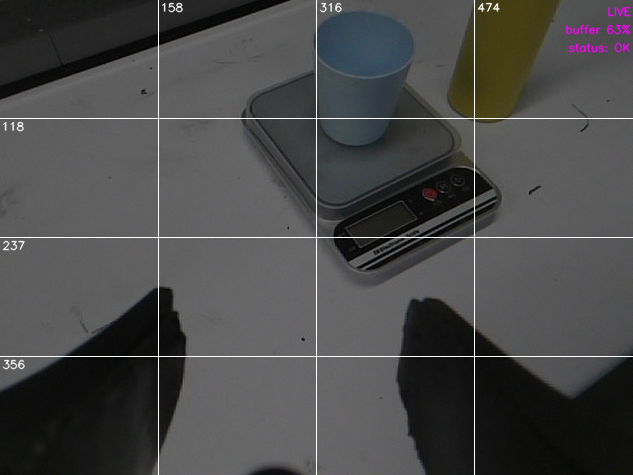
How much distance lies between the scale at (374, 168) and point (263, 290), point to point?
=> The real-world distance between the scale at (374, 168) and point (263, 290) is approximately 5.1 inches.
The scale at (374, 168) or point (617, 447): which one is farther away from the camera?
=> Out of the scale at (374, 168) and point (617, 447), the one further from the camera is the scale at (374, 168).
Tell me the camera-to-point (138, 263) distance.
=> Seen from the camera, point (138, 263) lies at a depth of 16.7 inches.
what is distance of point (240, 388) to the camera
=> The distance between the lens and point (240, 388) is 14.7 inches.
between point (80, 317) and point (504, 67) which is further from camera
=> Comparing point (504, 67) and point (80, 317), the more distant object is point (504, 67).
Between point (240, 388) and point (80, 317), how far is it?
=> The straight-line distance between point (80, 317) and point (240, 388) is 5.1 inches.
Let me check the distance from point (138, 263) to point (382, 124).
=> The distance from point (138, 263) to point (382, 124) is 8.7 inches.
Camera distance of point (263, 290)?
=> From the lens, point (263, 290) is about 16.3 inches away.
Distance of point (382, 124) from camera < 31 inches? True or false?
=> True.
